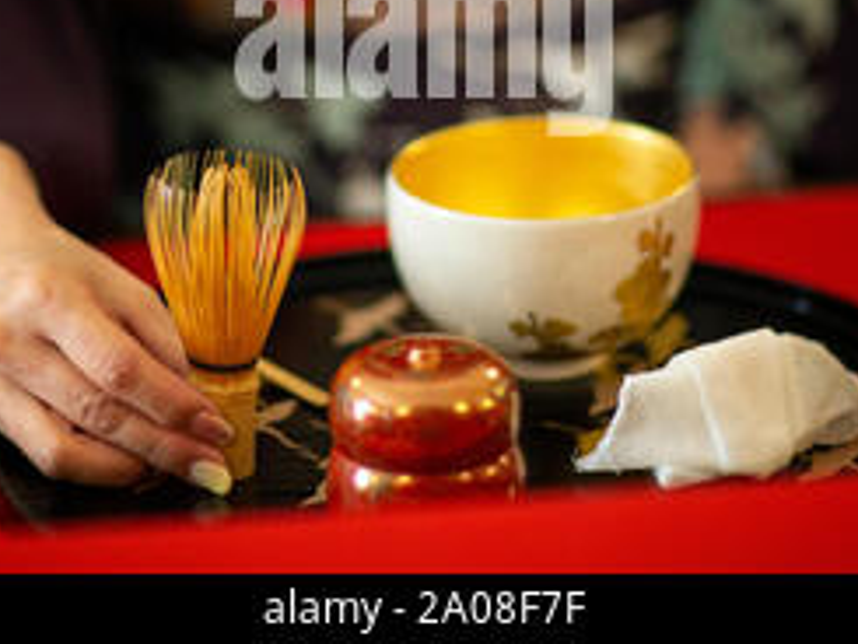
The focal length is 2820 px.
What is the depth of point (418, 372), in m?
0.913
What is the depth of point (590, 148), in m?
1.115
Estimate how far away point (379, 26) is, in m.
1.527
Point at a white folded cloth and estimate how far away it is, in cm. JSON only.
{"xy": [733, 411], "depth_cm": 96.9}
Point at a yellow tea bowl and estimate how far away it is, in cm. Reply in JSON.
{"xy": [544, 232], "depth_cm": 100.6}
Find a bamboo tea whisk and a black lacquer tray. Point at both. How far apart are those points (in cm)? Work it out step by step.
Bamboo tea whisk: pixel (225, 271), depth ≈ 97.6 cm
Black lacquer tray: pixel (548, 407), depth ≈ 103.5 cm
Gap across the image ≈ 12.6 cm
Depth gap = 103.5 - 97.6 = 5.9 cm
Distance = √(gap across the image² + depth gap²) = √(12.6² + 5.9²) = 13.9 cm
